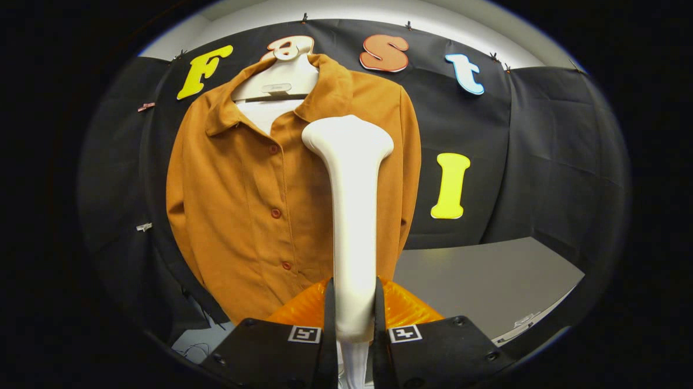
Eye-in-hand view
Measured point to point, the surface at 467,232 and the surface at 336,243 are 0.889 metres apart.
A string stretched from the surface at 486,157 to the surface at 389,209 would measure 0.732 metres.
Relative to the camera, the surface at 486,157 sits at a depth of 0.671 metres.
The depth of the surface at 467,232 is 0.772 metres.
The extra depth of the surface at 437,142 over the surface at 298,119 is 0.426 metres.
From where the picture was taken, the surface at 389,209 is about 0.253 metres away.
The distance from the surface at 437,142 to the surface at 229,83 is 0.696 metres.
The surface at 229,83 is at a depth of 0.207 metres.
